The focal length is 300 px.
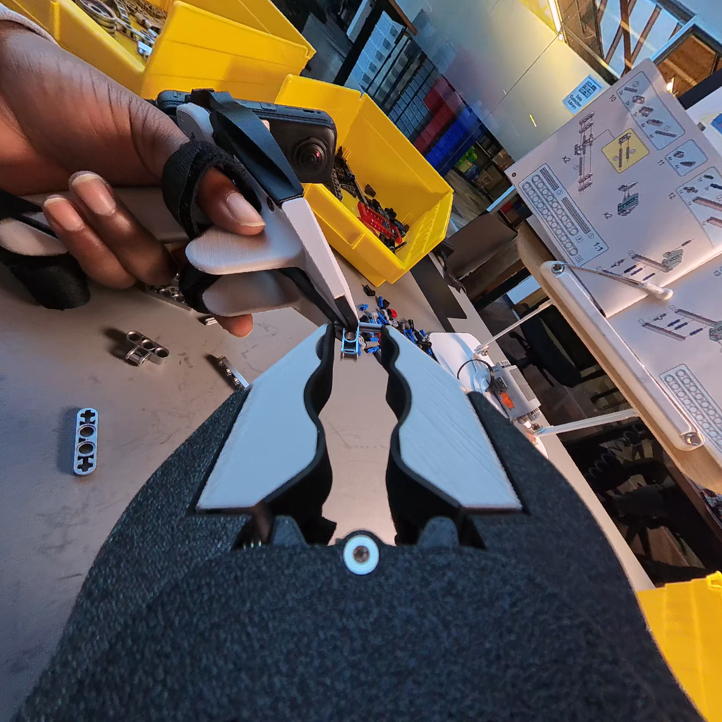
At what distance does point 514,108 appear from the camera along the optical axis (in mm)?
3603

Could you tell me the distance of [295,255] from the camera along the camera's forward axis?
0.14 metres

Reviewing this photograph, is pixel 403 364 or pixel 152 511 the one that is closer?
pixel 152 511

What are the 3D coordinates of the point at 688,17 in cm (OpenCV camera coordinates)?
(278.0, -291.4, 256.9)

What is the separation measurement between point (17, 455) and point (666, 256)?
18.17 inches

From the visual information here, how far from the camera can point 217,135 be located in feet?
0.49

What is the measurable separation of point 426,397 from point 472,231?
2.34 metres

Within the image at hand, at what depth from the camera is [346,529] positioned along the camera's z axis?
0.20 metres

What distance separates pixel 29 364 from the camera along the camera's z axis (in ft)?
0.47

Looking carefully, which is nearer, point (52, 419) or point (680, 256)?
point (52, 419)

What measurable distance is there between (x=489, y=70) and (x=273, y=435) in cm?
532.6

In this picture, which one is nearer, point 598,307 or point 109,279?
point 109,279

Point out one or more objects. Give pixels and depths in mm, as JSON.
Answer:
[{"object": "grey connector", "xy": [349, 346], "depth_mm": 145}, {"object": "stand", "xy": [602, 339], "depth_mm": 290}]

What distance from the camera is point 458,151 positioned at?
4318 millimetres

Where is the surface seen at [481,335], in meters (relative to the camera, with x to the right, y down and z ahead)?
(0.221, -0.046, 0.555)

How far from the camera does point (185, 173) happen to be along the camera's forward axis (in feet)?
0.40

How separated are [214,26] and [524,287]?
394.1 cm

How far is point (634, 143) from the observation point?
269 mm
